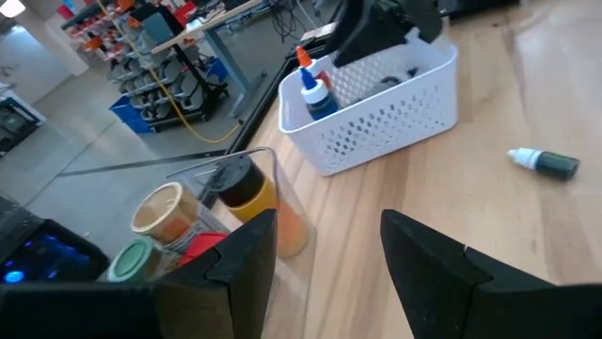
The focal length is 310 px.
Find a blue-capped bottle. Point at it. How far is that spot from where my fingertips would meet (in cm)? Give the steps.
Where the fingertips would meet: at (331, 225), depth ≈ 11.0 cm
Blue-capped bottle: at (323, 104), depth ≈ 34.3 cm
Ahead = object depth - fingertip depth = 34.3 - 11.0 = 23.3 cm
Right of the fingertips ≈ 1.2 cm
Down from the fingertips ≈ -9.5 cm
Total distance = √(ahead² + right² + down²) = √(23.3² + 1.2² + (-9.5)²) = 25.2 cm
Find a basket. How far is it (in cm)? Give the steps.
Location: (381, 123)
Edges: (284, 133), (455, 66)
Size in pixels = √((455 - 284)² + (133 - 66)²) = 184 px
Actual size ≈ 17.6 cm
Depth = focal length × actual size / size in pixels = 310 × 17.6 / 184 = 29.7 cm
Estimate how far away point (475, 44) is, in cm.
42.7
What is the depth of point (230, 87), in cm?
322.9
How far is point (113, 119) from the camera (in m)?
4.370
